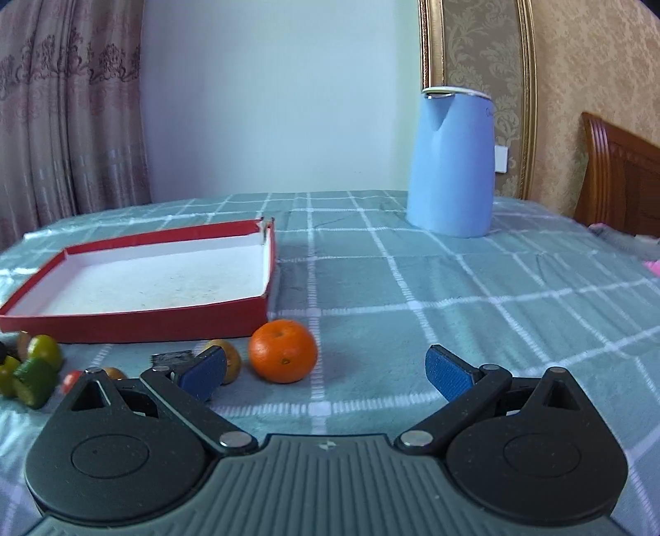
<question>Is the orange at [283, 351] located more distant from the camera compared to the light blue kettle at [452, 163]?
A) No B) Yes</question>
<answer>A) No</answer>
<question>How far into the scene is pixel [559, 175], counting from the camera?
A) 86.3 centimeters B) 37.8 centimeters C) 57.1 centimeters</question>
<answer>A) 86.3 centimeters</answer>
<question>camera to pixel [253, 189] distance pls
A) 122.4 centimeters B) 237.7 centimeters</question>
<answer>A) 122.4 centimeters</answer>
<question>Of pixel [493, 333] and pixel [387, 132], which lies nearer to the camera?
A) pixel [387, 132] B) pixel [493, 333]</question>
<answer>B) pixel [493, 333]</answer>
<question>How far from the camera would you say pixel [155, 125] is?
A) 114.9 centimeters B) 69.7 centimeters</question>
<answer>A) 114.9 centimeters</answer>
